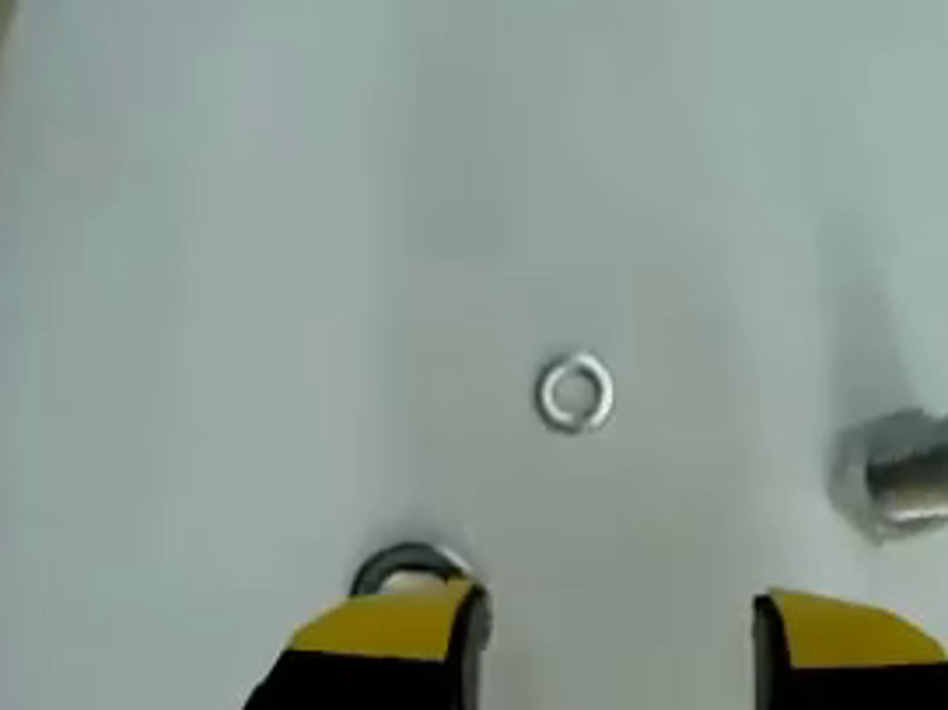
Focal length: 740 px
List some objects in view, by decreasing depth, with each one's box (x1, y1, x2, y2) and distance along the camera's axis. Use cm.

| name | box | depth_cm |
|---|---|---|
| metal ring | [535, 350, 616, 434] | 17.6 |
| metal ring | [350, 539, 472, 598] | 16.5 |

